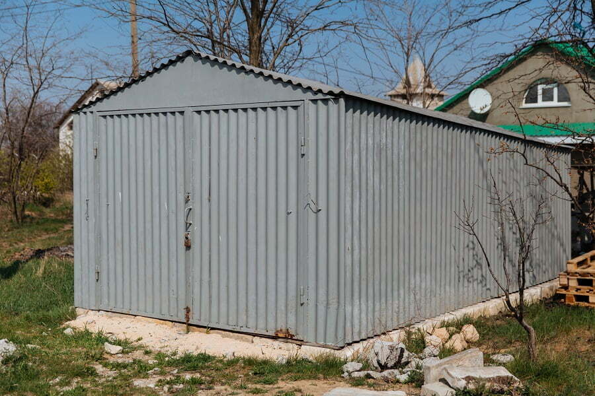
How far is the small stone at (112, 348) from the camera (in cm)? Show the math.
Opposite edges: (103, 346), (122, 350)
Physical span ≈ 21.7 cm
Span in the image = √((122 − 103)² + (350 − 346)²) = 19 px
Focal length ≈ 640 px
Distance from the camera = focal length × physical span ÷ span in the image = 640 × 21.7 ÷ 19 = 730.9 cm
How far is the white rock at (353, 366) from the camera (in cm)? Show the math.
Opposite edges: (341, 369), (363, 364)
Physical span ≈ 20.6 cm
Span in the image = √((363 − 341)² + (369 − 364)²) = 23 px
Distance from the camera = focal length × physical span ÷ span in the image = 640 × 20.6 ÷ 23 = 573.2 cm
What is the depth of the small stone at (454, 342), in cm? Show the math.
Opposite edges: (446, 348), (461, 333)
Physical span ≈ 24.2 cm
Span in the image = √((461 − 446)² + (348 − 333)²) = 21 px
Distance from the camera = focal length × physical span ÷ span in the image = 640 × 24.2 ÷ 21 = 737.5 cm
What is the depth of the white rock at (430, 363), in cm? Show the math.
Opposite edges: (422, 368), (440, 359)
Physical span ≈ 18.8 cm
Span in the image = √((440 − 422)² + (368 − 359)²) = 20 px
Distance from the camera = focal length × physical span ÷ span in the image = 640 × 18.8 ÷ 20 = 601.6 cm
